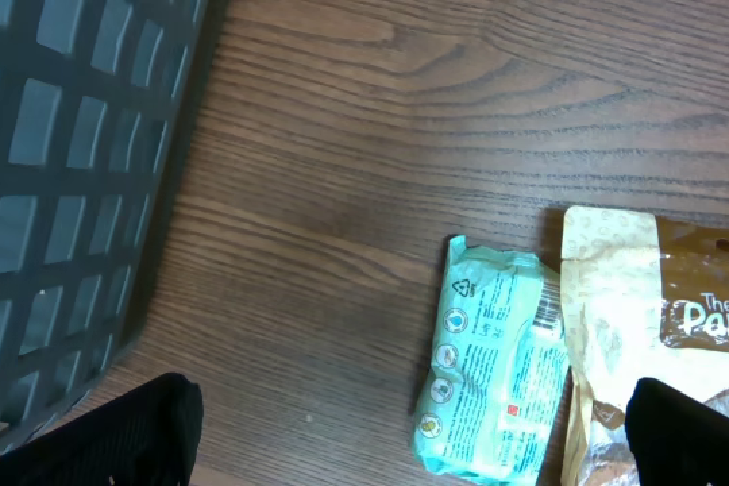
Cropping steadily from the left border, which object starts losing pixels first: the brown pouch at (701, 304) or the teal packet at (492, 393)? the teal packet
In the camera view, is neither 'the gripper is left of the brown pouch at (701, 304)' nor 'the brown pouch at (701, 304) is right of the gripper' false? yes
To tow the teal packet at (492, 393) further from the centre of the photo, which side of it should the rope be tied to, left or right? right
